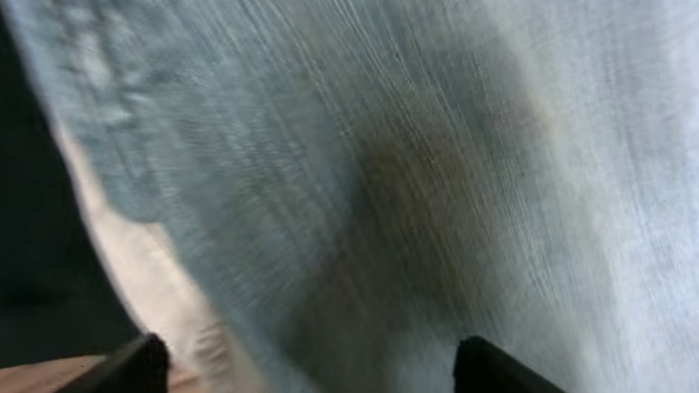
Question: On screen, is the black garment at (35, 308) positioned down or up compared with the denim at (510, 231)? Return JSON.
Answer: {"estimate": "down"}

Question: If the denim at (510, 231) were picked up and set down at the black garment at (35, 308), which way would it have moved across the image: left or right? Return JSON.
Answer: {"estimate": "left"}

